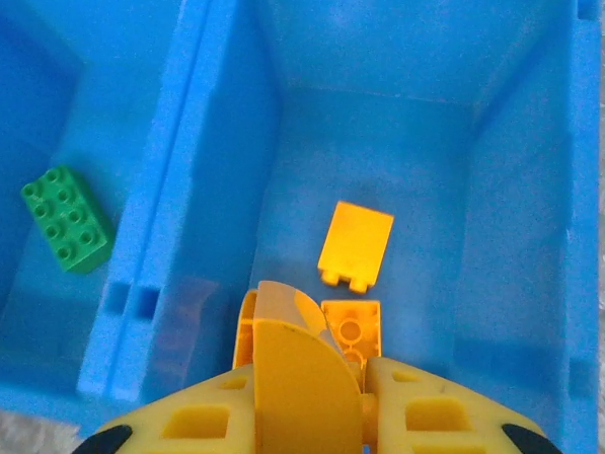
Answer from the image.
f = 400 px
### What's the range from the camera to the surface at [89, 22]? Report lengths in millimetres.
248mm

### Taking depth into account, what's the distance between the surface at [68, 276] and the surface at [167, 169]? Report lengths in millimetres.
157mm

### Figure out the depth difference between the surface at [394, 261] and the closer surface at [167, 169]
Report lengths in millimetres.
92mm

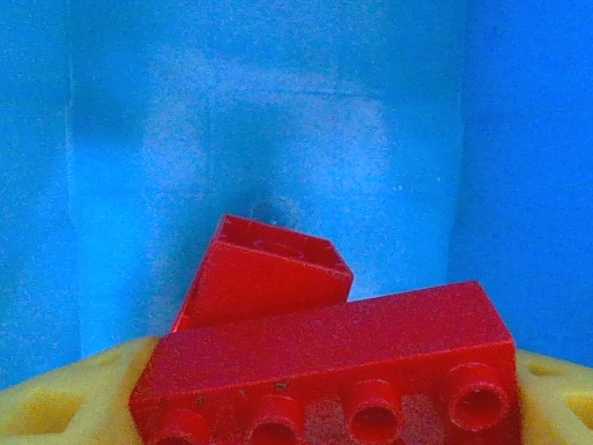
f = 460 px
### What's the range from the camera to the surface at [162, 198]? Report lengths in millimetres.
148mm

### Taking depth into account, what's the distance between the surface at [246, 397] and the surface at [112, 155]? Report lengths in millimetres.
99mm

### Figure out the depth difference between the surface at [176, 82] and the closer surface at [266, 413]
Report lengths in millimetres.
72mm

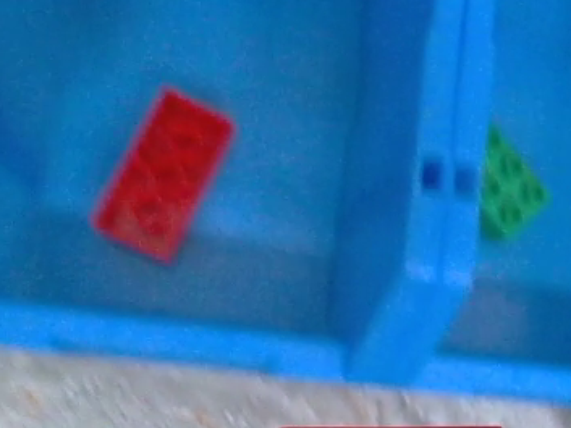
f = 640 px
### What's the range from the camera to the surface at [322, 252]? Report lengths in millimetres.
291mm

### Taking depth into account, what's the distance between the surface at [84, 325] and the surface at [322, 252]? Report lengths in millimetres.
110mm

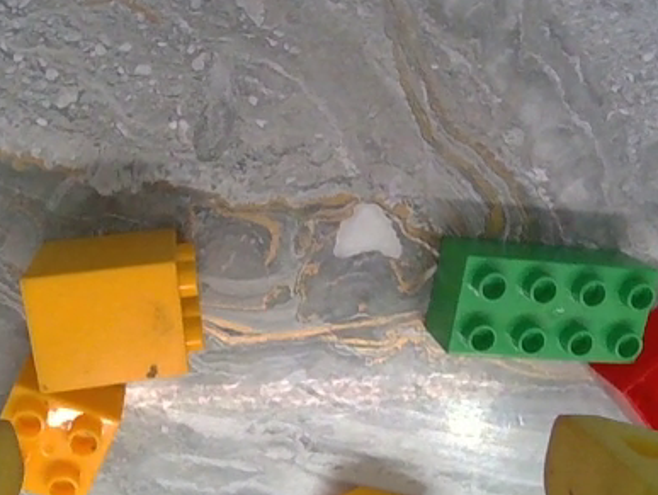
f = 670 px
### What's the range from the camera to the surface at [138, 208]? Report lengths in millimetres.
190mm

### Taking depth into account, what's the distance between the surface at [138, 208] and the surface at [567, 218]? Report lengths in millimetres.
135mm

